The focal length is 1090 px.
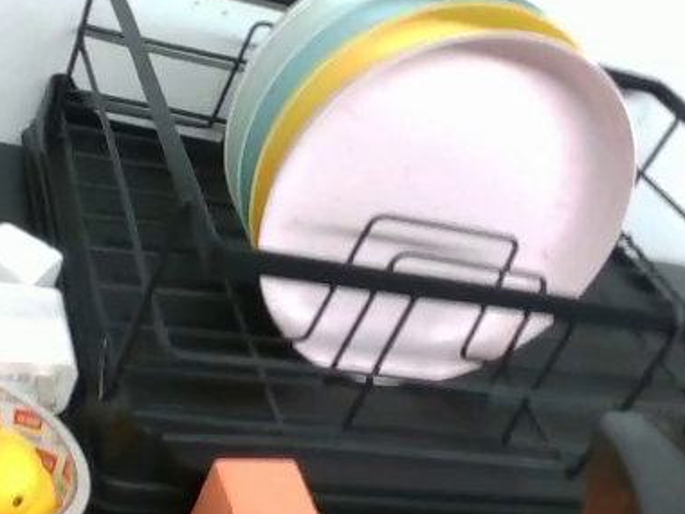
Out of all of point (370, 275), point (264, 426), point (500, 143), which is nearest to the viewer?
point (370, 275)

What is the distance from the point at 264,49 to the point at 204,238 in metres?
0.194

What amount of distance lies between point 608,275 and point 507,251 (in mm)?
213

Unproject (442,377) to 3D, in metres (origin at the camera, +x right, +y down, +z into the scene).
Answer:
(0.052, 0.064, 0.584)

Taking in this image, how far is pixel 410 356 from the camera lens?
569 millimetres

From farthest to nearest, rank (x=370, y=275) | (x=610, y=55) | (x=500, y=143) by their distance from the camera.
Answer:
(x=610, y=55), (x=500, y=143), (x=370, y=275)

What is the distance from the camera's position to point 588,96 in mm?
556

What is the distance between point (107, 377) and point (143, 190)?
179 mm

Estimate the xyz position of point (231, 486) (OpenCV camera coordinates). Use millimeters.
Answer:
(-44, 91, 433)

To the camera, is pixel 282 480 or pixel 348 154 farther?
pixel 348 154

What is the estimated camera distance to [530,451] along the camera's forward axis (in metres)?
0.563

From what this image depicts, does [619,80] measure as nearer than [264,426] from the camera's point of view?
No

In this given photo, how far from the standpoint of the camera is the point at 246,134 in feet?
1.788

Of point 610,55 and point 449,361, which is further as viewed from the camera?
point 610,55

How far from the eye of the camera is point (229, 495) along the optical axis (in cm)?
42.9

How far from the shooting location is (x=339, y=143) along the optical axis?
1.758ft

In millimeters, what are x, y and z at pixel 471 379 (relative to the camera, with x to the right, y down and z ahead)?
(69, 66, 601)

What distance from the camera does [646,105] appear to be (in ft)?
2.678

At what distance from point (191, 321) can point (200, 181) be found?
0.146m

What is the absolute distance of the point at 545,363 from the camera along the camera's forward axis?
25.52 inches

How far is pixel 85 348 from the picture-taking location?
48.1 cm

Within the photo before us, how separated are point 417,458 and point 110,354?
0.512 feet

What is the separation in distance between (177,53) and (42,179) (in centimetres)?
13.2
